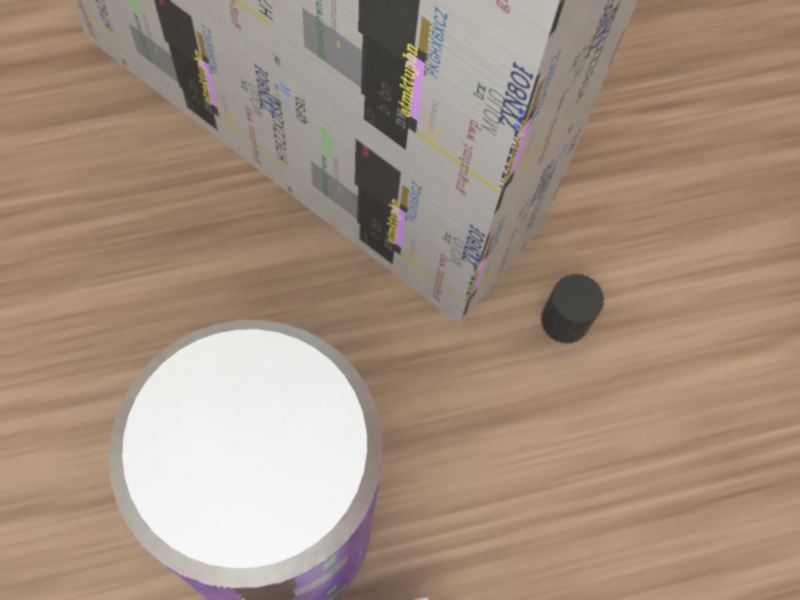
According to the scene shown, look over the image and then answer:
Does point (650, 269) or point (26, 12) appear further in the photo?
point (26, 12)

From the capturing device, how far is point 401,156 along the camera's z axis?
0.32 meters

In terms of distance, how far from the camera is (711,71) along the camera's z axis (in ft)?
1.46

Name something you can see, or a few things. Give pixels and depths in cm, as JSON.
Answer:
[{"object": "cap", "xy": [572, 308], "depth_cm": 37.7}]

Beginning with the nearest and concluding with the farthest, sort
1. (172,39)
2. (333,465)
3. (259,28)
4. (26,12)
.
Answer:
(333,465) < (259,28) < (172,39) < (26,12)

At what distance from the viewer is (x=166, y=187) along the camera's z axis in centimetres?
41.2

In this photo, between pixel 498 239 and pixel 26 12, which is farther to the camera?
pixel 26 12

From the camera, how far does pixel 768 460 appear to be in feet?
1.26

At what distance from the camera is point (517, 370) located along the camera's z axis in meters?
0.39

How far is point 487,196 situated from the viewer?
0.30 m

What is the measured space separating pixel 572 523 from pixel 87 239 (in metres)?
0.21

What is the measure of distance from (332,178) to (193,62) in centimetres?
6.5

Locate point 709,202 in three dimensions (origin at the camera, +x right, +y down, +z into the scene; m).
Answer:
(0.123, -0.039, 0.421)

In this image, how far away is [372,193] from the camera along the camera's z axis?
357 millimetres

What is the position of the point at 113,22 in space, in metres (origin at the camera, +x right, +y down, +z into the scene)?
(-0.107, -0.104, 0.398)

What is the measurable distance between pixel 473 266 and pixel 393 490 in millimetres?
87

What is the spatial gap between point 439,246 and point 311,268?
6.8 centimetres

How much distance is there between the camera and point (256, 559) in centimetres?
24.5
